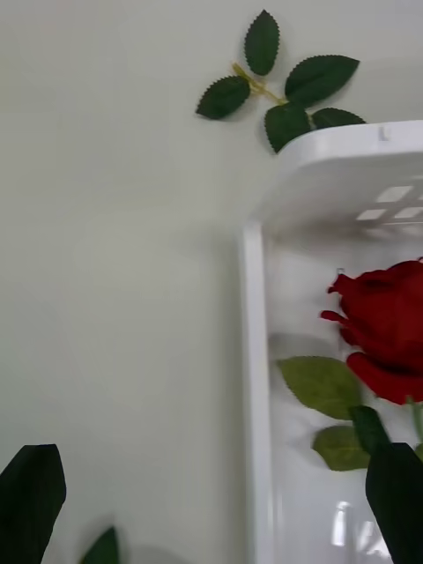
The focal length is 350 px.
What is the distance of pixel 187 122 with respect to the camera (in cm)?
28.2

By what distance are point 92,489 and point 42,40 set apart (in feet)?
1.281

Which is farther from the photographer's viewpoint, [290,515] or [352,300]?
[290,515]

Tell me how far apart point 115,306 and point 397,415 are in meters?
0.234

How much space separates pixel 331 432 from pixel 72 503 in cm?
22.3

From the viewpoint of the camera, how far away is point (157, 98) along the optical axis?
11.26 inches

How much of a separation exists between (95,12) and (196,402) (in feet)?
1.117

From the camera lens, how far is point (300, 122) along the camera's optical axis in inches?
10.41

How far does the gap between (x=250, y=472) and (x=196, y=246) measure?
0.171 metres

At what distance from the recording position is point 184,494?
10.98 inches

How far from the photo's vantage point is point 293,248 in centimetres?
26.1

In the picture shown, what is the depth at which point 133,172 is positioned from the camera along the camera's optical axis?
11.33 inches

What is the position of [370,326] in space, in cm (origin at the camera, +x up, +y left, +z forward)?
(-2.4, -9.2, 19.4)

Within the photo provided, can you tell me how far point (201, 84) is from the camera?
0.923ft

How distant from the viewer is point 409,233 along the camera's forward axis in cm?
24.8

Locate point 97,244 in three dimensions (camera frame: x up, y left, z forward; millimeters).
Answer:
(33, 92, 291)

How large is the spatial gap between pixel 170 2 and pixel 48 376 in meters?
0.332

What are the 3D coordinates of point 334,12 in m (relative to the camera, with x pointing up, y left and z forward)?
(0.212, -0.100, 0.268)

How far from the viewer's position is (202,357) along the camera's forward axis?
278 mm

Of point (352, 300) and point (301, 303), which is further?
point (301, 303)

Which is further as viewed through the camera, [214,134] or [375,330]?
[214,134]
